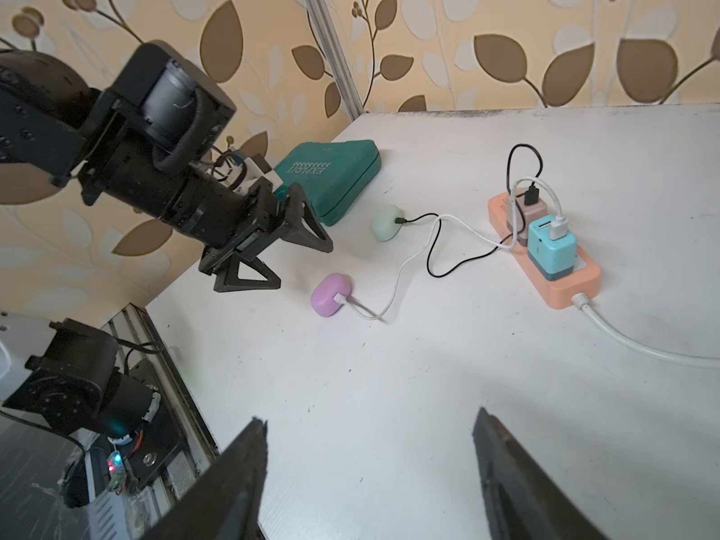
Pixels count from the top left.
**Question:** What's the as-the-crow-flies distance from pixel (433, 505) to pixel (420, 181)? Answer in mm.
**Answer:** roughly 441mm

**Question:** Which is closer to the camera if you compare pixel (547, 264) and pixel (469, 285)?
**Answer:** Pixel (547, 264), it seems.

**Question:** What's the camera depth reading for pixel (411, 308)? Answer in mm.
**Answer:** It's roughly 372mm from the lens.

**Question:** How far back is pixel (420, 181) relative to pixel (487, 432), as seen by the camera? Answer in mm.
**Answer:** It's 447mm farther away.

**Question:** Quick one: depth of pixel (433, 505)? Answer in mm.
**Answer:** Close to 245mm.

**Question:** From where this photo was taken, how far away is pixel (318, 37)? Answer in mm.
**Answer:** Estimated at 783mm.

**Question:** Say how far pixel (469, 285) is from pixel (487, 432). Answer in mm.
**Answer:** Roughly 285mm.

